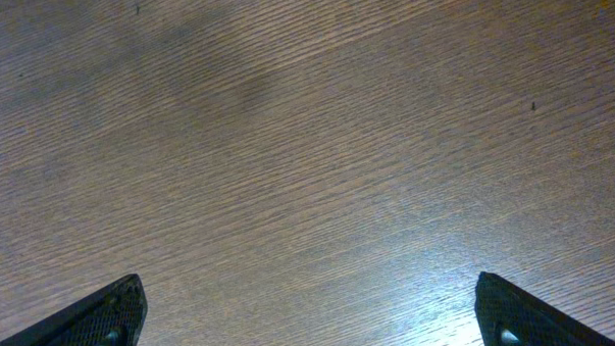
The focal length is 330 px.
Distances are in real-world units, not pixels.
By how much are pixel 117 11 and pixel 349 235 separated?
0.21m

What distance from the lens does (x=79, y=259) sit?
213mm

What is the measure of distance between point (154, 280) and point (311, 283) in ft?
0.34

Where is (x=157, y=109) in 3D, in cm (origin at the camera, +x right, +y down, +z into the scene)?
(-9.7, -4.1, 21.1)

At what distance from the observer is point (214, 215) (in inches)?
8.38

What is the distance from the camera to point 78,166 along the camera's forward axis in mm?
212

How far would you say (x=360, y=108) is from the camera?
0.694ft

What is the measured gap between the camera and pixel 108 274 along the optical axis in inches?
8.40

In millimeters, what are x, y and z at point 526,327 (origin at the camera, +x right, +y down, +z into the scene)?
(46, 32, 70)

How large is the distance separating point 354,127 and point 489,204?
0.328 feet

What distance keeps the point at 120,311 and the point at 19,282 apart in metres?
0.19

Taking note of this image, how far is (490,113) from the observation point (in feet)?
0.69

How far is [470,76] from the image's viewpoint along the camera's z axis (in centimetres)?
21.1

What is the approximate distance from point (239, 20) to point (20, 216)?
0.628 ft

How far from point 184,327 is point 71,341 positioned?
16.2cm

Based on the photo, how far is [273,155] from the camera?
0.696 feet

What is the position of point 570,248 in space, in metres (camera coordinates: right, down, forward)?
(0.170, 0.049, 0.214)

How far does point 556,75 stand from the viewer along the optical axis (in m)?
0.21
